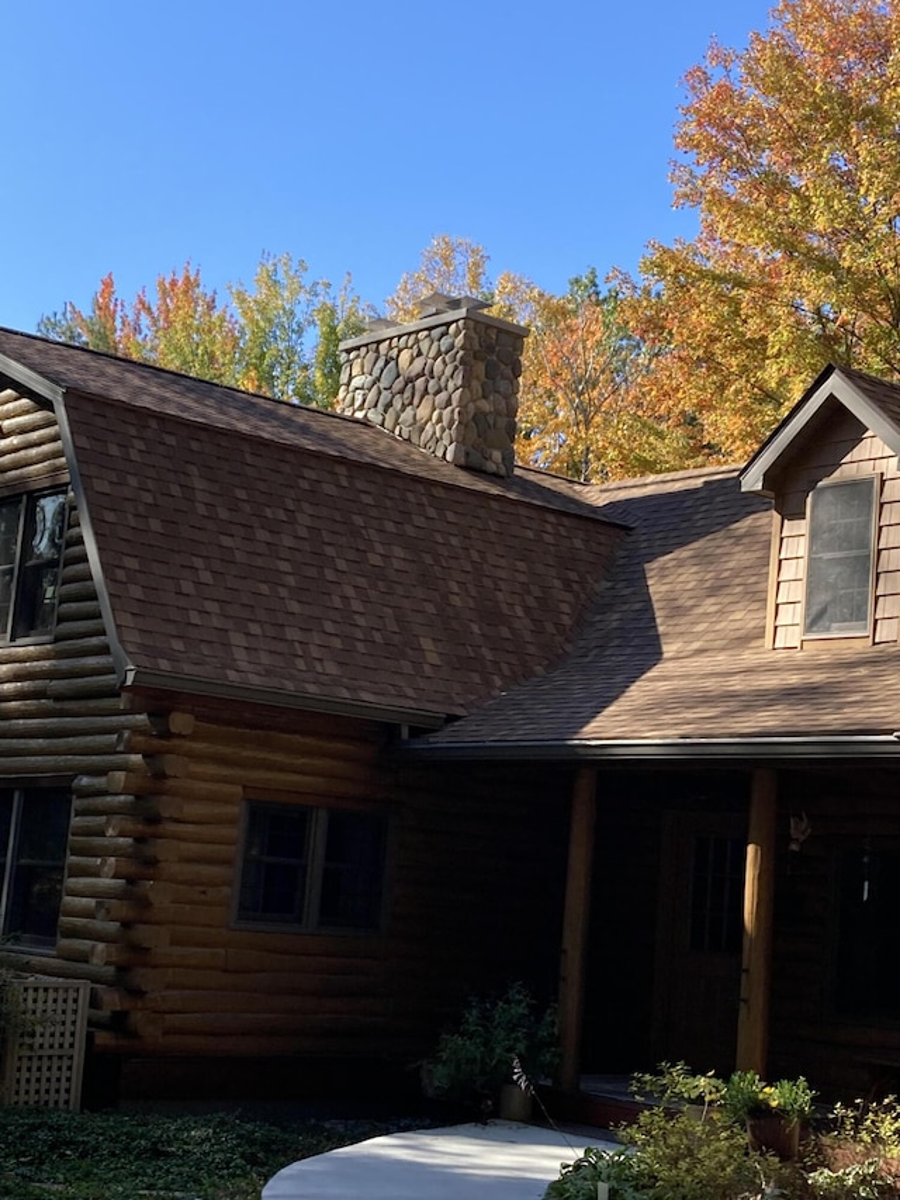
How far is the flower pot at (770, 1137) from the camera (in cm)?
961.7
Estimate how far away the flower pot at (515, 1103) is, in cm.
1306.2
